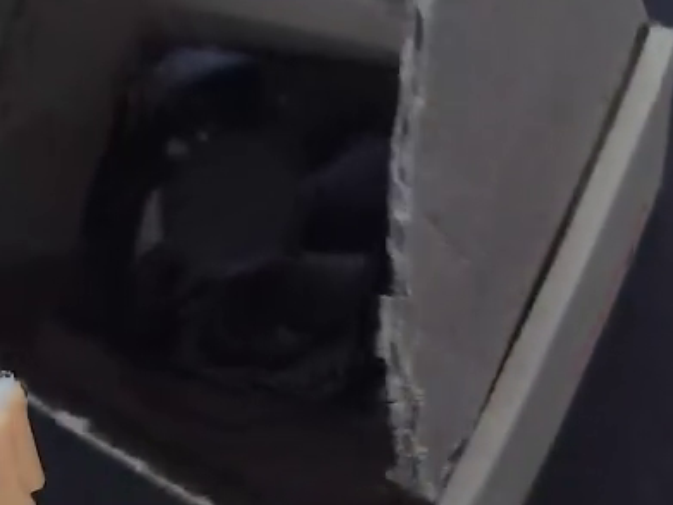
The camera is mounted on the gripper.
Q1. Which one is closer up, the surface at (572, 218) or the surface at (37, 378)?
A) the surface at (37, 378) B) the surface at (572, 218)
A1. B

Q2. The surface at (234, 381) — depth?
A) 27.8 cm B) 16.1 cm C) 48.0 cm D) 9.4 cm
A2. A

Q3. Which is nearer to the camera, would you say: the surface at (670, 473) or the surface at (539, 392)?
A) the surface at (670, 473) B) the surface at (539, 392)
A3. B

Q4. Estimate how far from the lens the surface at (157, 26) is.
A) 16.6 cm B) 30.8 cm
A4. B

